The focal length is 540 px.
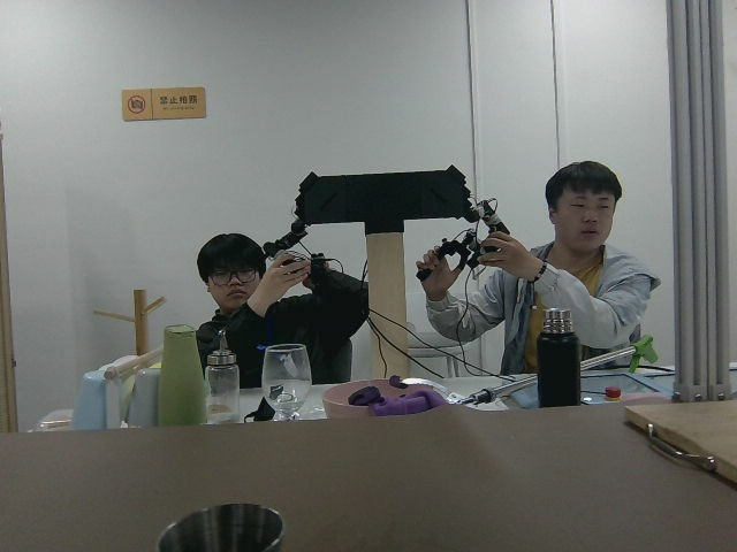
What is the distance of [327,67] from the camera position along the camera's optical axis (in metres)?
2.580

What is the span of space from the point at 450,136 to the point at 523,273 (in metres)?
1.470

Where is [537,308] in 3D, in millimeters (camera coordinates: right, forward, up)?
(512, 1633, -91)

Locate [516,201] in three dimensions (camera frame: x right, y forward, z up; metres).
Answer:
(0.726, 2.641, 0.382)

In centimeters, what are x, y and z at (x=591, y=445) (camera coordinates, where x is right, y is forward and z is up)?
(24.9, 59.9, -18.7)

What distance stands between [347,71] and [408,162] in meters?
0.525

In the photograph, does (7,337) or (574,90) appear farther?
(574,90)

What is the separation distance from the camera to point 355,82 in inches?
101.90

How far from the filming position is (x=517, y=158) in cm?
263.1

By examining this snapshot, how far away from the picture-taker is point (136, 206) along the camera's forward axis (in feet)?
8.372

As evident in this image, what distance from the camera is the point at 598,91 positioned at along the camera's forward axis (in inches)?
103.42

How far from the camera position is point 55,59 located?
2518 millimetres

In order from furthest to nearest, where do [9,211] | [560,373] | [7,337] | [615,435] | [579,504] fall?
[9,211] > [7,337] > [560,373] > [615,435] > [579,504]

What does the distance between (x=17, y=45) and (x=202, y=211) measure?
3.803ft

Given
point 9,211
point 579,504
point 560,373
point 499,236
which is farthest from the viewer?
point 9,211

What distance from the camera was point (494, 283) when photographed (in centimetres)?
174.8

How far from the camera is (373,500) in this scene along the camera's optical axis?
48.7 centimetres

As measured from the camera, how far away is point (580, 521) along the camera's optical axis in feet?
1.412

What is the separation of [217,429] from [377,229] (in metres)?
0.731

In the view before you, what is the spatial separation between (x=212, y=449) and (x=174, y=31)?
245.5 cm

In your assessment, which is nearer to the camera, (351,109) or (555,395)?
(555,395)

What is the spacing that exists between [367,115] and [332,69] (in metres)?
0.278
